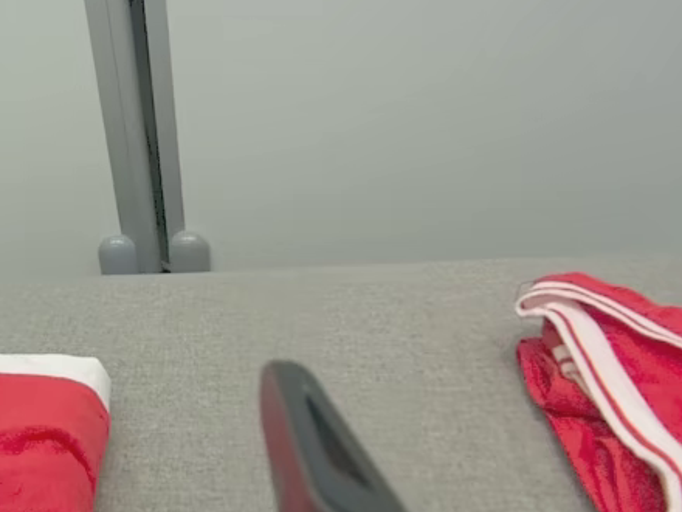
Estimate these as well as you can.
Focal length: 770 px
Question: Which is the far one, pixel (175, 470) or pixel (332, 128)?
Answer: pixel (332, 128)

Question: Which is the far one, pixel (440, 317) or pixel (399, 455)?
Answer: pixel (440, 317)

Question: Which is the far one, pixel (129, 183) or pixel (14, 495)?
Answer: pixel (129, 183)

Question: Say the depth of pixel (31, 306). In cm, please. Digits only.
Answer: 40.2

